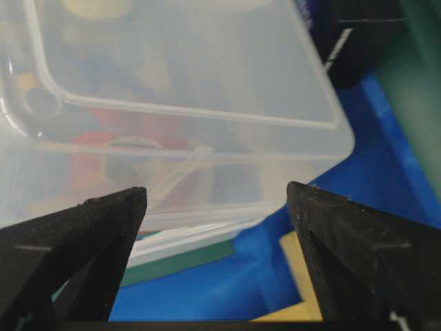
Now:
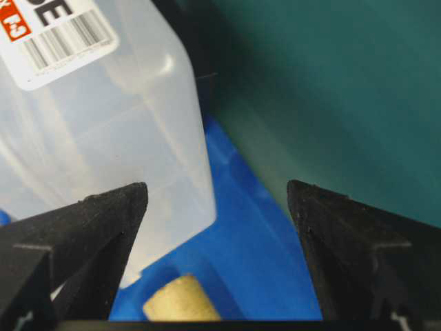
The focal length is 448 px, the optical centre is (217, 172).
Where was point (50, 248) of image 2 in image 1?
on the gripper
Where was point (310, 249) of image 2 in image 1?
on the gripper
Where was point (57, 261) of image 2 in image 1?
on the gripper
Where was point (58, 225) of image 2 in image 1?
on the gripper
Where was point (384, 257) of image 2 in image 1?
on the gripper
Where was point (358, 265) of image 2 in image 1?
on the gripper
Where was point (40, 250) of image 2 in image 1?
on the gripper
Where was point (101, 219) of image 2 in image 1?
on the gripper
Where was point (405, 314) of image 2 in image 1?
on the gripper
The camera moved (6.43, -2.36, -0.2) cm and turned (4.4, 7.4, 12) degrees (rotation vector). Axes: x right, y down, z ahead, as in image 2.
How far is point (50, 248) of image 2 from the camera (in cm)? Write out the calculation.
Same point in image 1: it moves with the camera, so can't triangulate
Depth by eye ≈ 8.9 cm
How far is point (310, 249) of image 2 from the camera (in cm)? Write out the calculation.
Same point in image 1: it moves with the camera, so can't triangulate
Depth by eye ≈ 13.2 cm
